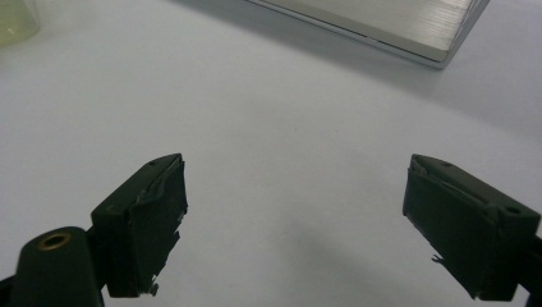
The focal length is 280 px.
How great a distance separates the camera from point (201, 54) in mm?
226

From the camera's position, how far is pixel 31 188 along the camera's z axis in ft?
0.52

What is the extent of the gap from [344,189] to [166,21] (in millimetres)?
219

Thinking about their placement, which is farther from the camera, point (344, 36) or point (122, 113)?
point (344, 36)

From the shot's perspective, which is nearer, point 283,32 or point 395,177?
point 395,177

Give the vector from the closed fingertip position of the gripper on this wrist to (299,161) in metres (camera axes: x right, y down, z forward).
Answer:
(0.009, -0.001, 0.057)

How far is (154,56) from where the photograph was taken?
0.738 ft

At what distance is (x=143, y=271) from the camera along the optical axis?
6.7 centimetres

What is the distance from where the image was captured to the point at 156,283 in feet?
0.43

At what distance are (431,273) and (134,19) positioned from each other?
298mm

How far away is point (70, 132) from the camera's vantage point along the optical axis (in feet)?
0.60

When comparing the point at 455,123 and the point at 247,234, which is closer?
the point at 247,234

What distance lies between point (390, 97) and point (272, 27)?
0.12 metres

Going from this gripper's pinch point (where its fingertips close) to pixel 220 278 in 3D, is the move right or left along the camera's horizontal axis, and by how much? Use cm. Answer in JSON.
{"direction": "left", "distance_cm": 3.3}

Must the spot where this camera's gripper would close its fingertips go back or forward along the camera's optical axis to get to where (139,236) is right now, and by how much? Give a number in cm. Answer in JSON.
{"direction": "back", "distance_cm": 4.7}

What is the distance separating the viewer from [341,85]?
20.6cm

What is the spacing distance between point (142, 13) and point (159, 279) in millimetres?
240

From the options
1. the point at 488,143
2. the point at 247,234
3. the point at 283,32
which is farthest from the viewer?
the point at 283,32

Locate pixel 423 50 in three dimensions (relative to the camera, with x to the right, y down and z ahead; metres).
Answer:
(0.118, -0.079, 0.212)

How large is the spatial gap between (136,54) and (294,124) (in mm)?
147

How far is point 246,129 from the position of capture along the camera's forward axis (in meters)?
0.18

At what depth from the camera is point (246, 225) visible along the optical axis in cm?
14.7

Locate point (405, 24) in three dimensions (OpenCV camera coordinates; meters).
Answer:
(0.110, -0.104, 0.224)

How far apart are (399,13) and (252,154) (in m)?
0.18

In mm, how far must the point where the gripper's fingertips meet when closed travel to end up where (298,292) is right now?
61

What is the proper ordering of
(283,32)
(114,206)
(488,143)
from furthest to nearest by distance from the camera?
(283,32) → (488,143) → (114,206)

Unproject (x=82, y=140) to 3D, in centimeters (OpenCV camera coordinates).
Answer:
(-12.2, -0.8, 17.9)
